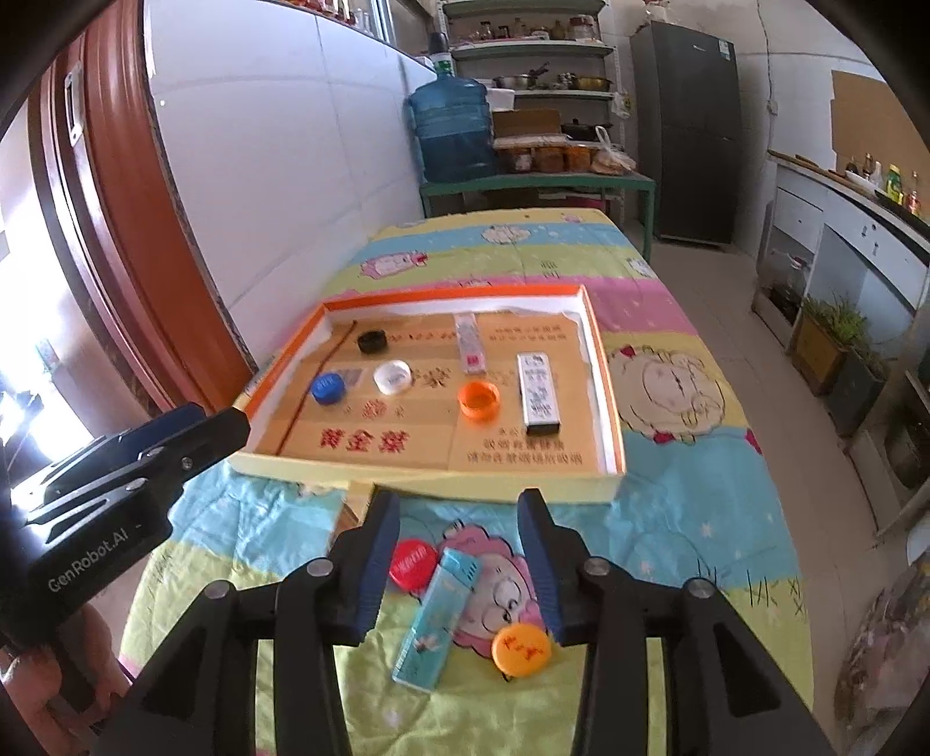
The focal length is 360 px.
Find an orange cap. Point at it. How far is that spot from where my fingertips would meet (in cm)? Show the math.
Where the fingertips would meet: at (465, 504), depth ≈ 12.9 cm
Orange cap: at (479, 397), depth ≈ 27.5 cm
Ahead = object depth − fingertip depth = 27.5 − 12.9 = 14.6 cm
Right of the fingertips ≈ 1.2 cm
Down from the fingertips ≈ -4.3 cm
Straight-line distance = √(ahead² + right² + down²) = √(14.6² + 1.2² + (-4.3)²) = 15.3 cm
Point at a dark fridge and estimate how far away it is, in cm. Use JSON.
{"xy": [669, 159], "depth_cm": 141.1}
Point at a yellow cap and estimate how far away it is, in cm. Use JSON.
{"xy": [521, 649], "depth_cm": 14.4}
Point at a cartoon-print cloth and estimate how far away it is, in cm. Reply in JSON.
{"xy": [696, 507], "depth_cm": 18.8}
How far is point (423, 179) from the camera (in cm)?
108.6
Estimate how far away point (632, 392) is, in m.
0.268
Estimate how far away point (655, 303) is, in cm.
36.1
